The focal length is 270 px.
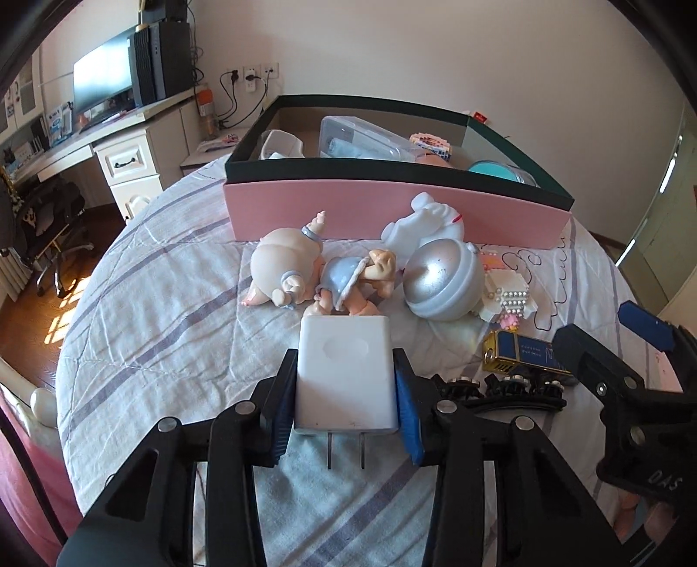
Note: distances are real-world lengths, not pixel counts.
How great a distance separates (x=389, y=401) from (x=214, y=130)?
1.390m

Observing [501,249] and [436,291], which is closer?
[436,291]

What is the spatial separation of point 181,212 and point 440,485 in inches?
9.52

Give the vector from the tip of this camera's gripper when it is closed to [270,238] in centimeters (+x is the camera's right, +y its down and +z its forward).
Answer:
(-3.6, -6.0, 0.2)

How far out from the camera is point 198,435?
0.215 feet

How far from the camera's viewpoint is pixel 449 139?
336 millimetres

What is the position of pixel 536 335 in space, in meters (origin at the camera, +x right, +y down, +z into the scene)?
(0.127, 0.032, 0.140)

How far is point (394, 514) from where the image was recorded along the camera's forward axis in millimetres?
78

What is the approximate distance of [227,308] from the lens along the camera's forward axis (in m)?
0.138

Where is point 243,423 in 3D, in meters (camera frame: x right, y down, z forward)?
(-0.029, 0.040, 0.068)

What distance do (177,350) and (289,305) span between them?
6.5cm

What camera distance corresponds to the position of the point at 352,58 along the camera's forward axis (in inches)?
35.14

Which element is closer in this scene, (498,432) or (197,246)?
(498,432)

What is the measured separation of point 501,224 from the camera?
179 mm

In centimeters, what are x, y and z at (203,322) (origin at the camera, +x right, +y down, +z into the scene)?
(-7.5, 1.9, 13.0)

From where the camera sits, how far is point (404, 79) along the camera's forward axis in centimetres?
96.8

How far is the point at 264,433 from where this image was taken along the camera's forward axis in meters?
0.069

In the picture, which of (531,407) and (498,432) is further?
(531,407)

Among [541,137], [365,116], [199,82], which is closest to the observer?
[365,116]

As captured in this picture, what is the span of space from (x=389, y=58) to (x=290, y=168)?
4.134ft

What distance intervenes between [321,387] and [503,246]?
0.620 feet

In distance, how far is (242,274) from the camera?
15.4cm

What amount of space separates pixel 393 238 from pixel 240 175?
9.7 centimetres

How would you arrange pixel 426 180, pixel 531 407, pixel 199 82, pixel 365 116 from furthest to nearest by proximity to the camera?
pixel 199 82
pixel 365 116
pixel 426 180
pixel 531 407

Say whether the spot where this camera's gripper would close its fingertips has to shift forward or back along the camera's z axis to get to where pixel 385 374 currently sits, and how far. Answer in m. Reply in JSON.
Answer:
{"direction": "back", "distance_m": 0.032}

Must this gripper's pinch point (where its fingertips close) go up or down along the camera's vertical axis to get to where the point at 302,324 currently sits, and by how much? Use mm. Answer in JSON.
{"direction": "up", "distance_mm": 19}

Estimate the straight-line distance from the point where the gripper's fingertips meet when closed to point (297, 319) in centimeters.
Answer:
3.0
